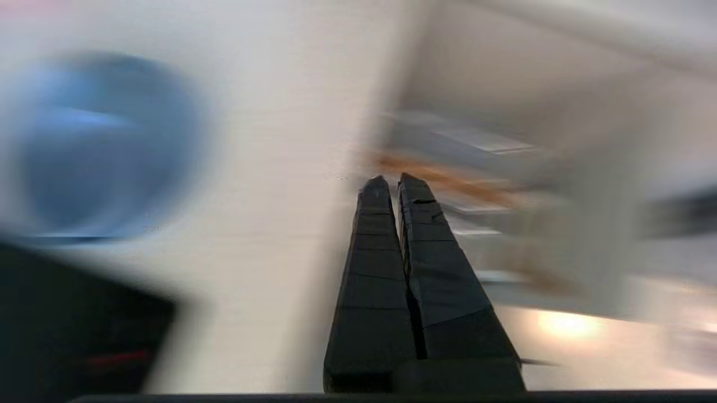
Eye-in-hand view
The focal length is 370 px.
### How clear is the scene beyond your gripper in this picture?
It is heavily blurred, so most things show only as soft smears of colour.

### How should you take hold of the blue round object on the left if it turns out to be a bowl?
Gently pinch its rim.

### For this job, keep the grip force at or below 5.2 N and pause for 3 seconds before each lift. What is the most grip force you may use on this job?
I may use at most 5.2 N of grip force.

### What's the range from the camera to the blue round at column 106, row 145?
390 millimeters

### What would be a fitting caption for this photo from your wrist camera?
A black two-fingered gripper points across a pale surface with a blue round object to the left.

